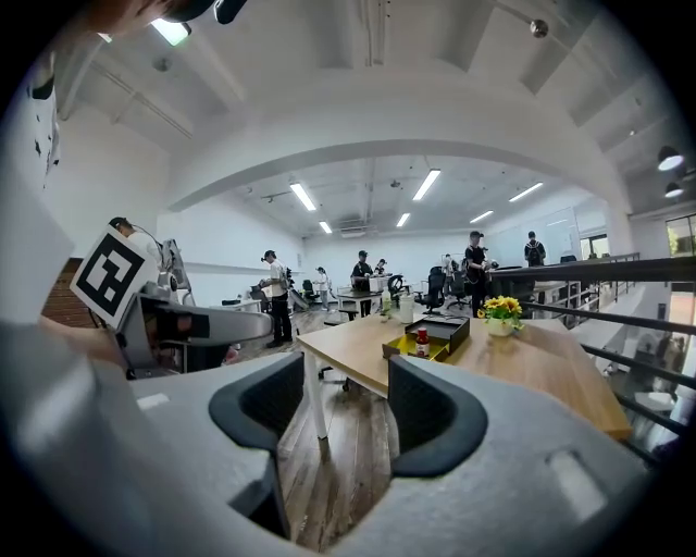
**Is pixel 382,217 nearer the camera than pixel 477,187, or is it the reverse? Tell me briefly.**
Of pixel 382,217 and pixel 477,187, the shallower in depth is pixel 477,187.

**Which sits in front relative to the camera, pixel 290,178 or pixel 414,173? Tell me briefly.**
Depth-wise, of pixel 290,178 and pixel 414,173, the nearer is pixel 290,178.

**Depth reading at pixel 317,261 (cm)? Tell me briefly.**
The range from the camera to pixel 317,261 is 605 cm.

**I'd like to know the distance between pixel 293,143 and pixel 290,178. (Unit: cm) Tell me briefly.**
The distance of pixel 293,143 from pixel 290,178 is about 221 cm.

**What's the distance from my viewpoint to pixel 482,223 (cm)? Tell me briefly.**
Pixel 482,223 is at a depth of 519 cm.

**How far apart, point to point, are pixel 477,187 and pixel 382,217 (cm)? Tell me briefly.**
Straight-line distance, pixel 477,187 to pixel 382,217: 331 cm.

